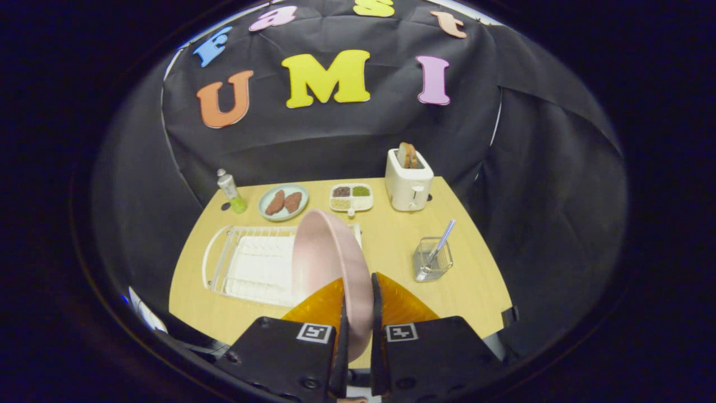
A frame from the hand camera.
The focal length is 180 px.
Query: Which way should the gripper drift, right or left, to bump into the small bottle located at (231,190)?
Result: Left
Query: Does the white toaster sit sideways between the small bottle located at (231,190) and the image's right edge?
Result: Yes
